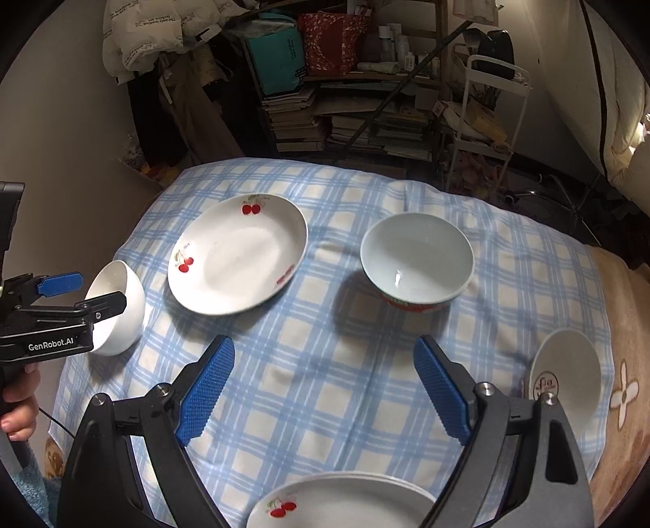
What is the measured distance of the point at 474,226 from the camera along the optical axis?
0.283 metres

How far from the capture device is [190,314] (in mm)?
270

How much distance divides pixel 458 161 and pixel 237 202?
86.5cm

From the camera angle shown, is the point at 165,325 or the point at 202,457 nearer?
the point at 202,457

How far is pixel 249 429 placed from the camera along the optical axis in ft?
0.661

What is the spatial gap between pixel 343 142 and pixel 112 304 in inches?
37.65

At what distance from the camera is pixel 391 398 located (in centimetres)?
19.8

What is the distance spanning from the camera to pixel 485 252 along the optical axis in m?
0.259

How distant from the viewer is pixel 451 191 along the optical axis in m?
0.793

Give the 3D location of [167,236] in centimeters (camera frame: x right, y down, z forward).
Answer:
(-25.6, -5.3, 35.0)

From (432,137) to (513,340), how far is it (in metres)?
0.861

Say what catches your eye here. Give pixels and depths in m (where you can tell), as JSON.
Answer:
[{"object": "brown flowered cover", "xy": [626, 390]}, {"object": "red bowl", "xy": [419, 259], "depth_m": 0.260}, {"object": "blue checked cloth", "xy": [325, 366], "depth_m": 0.225}, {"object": "white wire rack", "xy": [488, 121]}, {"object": "white bowl", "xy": [133, 312], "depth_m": 0.236}]

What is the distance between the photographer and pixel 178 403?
0.062 m

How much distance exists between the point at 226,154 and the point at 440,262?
100.1 centimetres

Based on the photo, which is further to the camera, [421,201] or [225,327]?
[421,201]

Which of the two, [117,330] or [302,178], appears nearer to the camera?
[117,330]

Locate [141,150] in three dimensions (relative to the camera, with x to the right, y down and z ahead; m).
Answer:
(-0.774, -0.507, 0.763)

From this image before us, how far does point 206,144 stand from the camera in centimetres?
88.4
